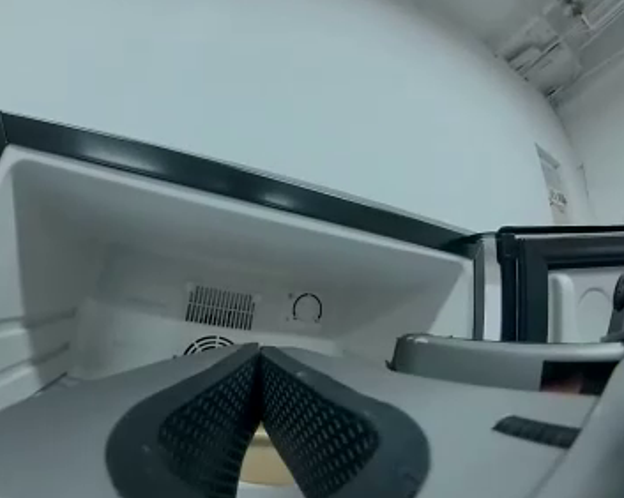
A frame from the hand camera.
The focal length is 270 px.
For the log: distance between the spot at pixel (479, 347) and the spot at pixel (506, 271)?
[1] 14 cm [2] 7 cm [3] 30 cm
1
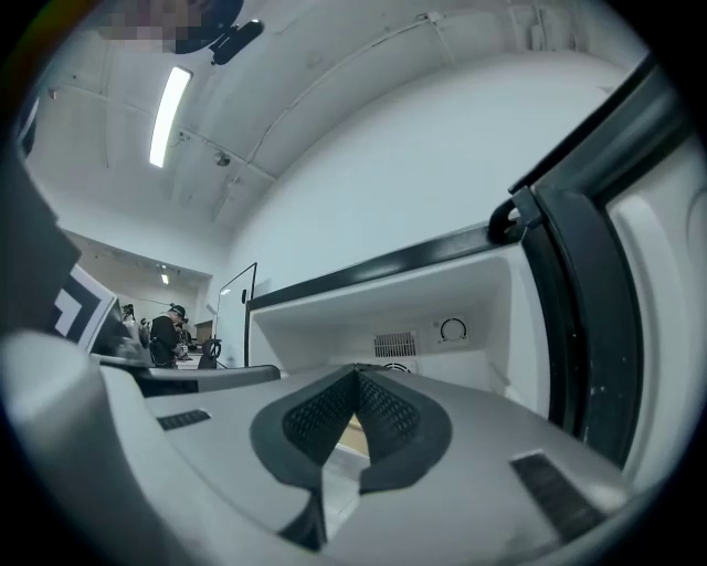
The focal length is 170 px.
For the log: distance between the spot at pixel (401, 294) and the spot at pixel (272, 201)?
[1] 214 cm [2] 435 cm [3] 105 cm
1
